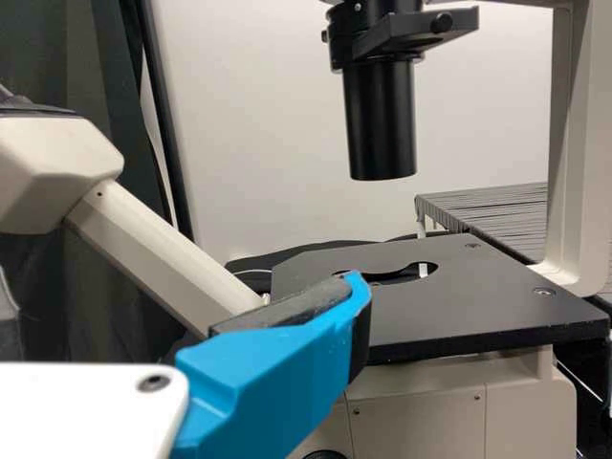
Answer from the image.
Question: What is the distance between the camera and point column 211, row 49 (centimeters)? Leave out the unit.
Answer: 103.5

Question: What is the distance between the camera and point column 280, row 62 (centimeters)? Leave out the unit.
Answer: 103.6

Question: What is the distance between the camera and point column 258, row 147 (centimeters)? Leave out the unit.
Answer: 108.1

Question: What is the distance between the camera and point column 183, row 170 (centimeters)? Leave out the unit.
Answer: 110.3

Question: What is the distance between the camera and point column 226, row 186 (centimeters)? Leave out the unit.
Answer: 110.6

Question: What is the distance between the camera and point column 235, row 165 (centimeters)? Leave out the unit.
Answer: 109.4

